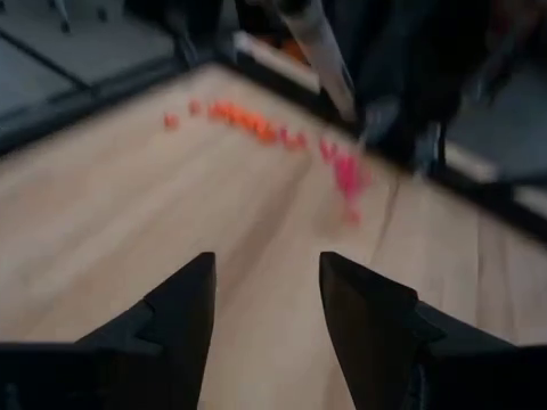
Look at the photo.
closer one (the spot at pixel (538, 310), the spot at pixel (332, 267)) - The spot at pixel (332, 267)
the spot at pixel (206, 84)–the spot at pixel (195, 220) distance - 0.312 meters
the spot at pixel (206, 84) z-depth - 0.614 meters
